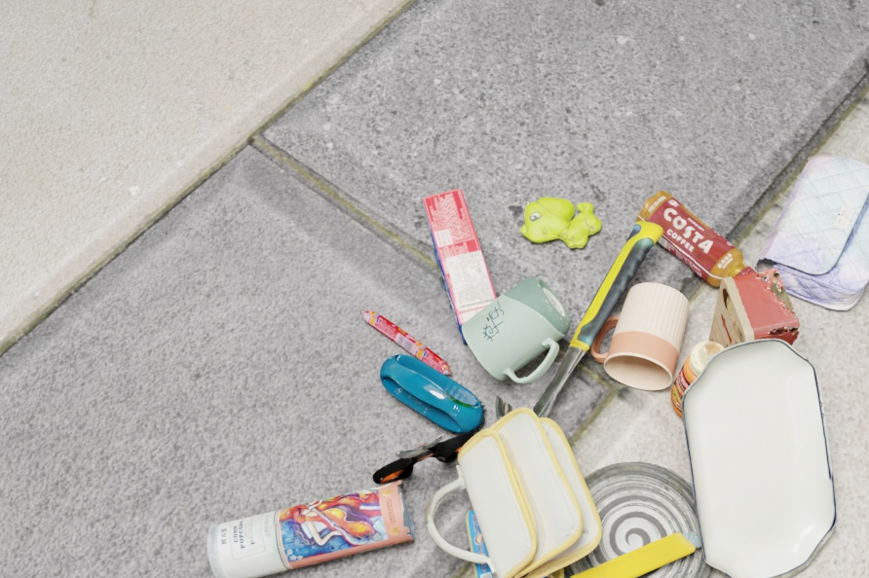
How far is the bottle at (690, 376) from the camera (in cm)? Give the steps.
Endpoints: (715, 341), (674, 411)
Real size ≈ 9.1 cm
Size in pixels = sqrt((715 - 674)^2 + (411 - 341)^2) = 81 px
Focal length ≈ 890 px
Depth = focal length * real size / size in pixels = 890 * 9.1 / 81 = 100.0 cm
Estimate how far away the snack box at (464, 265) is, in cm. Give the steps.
Endpoints: (440, 192), (477, 312)
Real size ≈ 16.3 cm
Size in pixels = sqrt((477 - 440)^2 + (312 - 192)^2) = 126 px
Depth = focal length * real size / size in pixels = 890 * 16.3 / 126 = 115.1 cm
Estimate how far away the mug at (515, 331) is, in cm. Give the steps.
Endpoints: (480, 365), (562, 303)
Real size ≈ 11.9 cm
Size in pixels = sqrt((562 - 480)^2 + (365 - 303)^2) = 103 px
Depth = focal length * real size / size in pixels = 890 * 11.9 / 103 = 102.8 cm
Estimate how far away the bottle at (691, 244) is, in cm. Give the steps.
Endpoints: (645, 201), (735, 275)
Real size ≈ 14.9 cm
Size in pixels = sqrt((735 - 645)^2 + (275 - 201)^2) = 117 px
Depth = focal length * real size / size in pixels = 890 * 14.9 / 117 = 113.3 cm
